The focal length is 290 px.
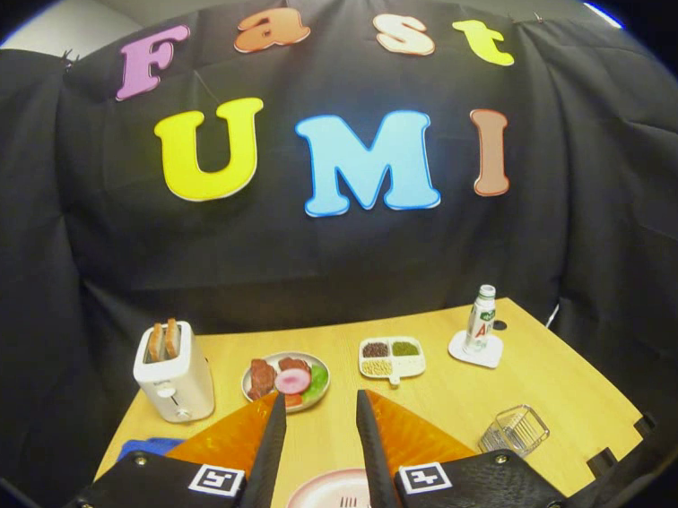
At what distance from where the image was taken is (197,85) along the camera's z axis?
24.70 inches

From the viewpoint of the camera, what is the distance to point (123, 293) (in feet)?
2.376

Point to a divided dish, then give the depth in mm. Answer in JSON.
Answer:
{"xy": [391, 358], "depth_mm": 647}

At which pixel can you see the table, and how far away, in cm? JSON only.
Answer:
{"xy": [551, 383], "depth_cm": 49.7}

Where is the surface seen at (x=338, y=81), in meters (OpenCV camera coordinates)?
(0.007, -0.555, 0.684)

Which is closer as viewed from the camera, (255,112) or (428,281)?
(255,112)

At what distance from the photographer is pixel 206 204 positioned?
28.32 inches

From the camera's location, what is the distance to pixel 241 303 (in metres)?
0.797

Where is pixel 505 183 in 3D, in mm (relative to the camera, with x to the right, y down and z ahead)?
(542, -276, 828)

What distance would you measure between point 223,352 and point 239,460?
0.704 metres

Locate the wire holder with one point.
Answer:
(515, 430)

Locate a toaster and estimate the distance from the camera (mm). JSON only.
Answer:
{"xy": [174, 371], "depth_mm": 396}

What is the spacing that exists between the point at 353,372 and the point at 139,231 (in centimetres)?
72.2

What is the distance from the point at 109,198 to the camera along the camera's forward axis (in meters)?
0.656

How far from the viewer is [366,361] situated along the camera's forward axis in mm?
638

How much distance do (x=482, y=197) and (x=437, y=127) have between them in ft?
0.929

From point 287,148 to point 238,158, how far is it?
0.434 ft

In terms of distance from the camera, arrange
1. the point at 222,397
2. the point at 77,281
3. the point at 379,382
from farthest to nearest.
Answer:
the point at 77,281, the point at 379,382, the point at 222,397

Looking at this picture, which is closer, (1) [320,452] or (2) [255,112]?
(1) [320,452]

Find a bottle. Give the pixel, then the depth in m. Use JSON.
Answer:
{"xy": [481, 316], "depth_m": 0.637}

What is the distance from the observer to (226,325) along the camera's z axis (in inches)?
31.69

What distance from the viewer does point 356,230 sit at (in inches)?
31.50
